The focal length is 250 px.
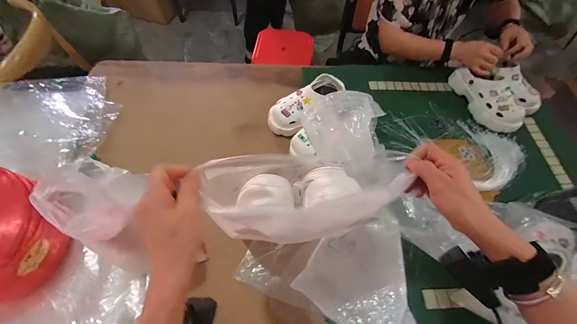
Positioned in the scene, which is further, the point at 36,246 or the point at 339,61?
the point at 339,61

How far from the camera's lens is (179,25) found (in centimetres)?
221.3

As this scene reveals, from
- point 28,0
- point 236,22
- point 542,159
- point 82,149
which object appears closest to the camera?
point 82,149

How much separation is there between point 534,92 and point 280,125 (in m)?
0.880

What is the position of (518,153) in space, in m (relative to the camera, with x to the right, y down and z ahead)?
(0.735, -0.026, 0.808)

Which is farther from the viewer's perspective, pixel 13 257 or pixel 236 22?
pixel 236 22

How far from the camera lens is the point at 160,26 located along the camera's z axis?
2.113 meters

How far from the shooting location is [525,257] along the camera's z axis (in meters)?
0.255

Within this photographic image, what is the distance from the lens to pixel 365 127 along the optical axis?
0.632 meters

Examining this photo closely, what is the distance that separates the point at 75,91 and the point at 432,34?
1268 millimetres

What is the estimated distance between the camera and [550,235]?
60.8 centimetres

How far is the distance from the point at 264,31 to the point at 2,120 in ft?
3.418

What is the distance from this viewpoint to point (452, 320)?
0.572 metres

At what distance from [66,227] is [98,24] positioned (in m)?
1.254

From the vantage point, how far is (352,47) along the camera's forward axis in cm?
129.2

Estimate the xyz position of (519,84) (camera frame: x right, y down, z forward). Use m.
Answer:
(0.779, -0.262, 0.852)

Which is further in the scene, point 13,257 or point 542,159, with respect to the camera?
point 542,159

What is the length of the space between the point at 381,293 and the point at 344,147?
1.111 feet

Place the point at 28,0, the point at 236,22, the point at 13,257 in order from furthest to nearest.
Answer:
the point at 236,22 → the point at 28,0 → the point at 13,257

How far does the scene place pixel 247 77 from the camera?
0.914 m

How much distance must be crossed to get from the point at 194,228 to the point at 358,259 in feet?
1.514

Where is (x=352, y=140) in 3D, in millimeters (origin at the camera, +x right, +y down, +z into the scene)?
(161, -54, 633)

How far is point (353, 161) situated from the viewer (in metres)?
0.636
